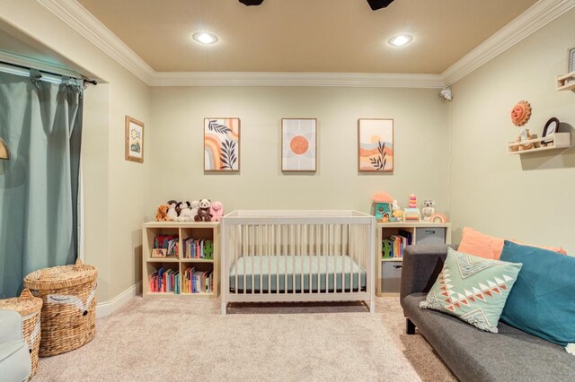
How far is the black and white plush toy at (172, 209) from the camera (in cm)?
288.3
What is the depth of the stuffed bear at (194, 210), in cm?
292.9
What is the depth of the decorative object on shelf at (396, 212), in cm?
296.1
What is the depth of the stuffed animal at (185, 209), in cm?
286.9
